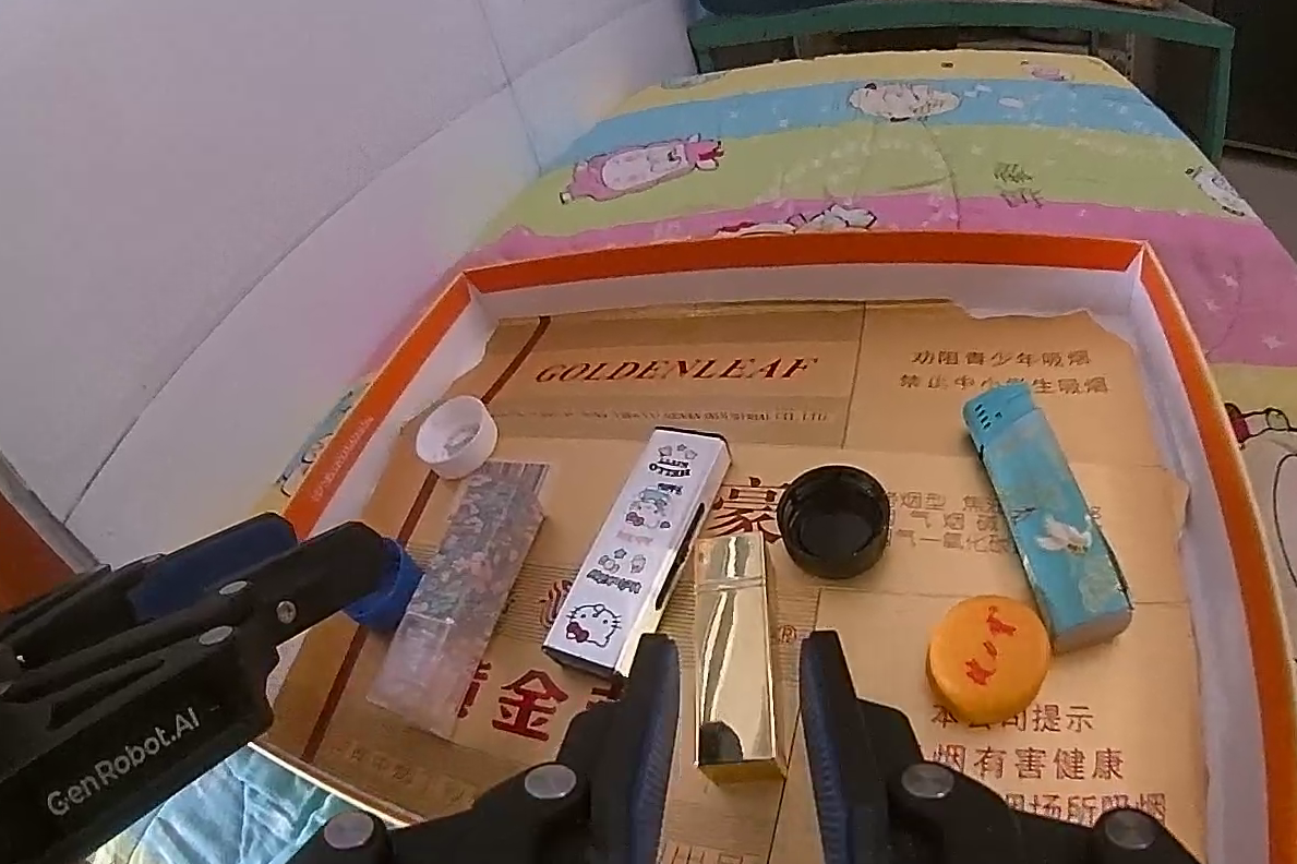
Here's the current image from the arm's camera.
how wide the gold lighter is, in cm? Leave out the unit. 1.8
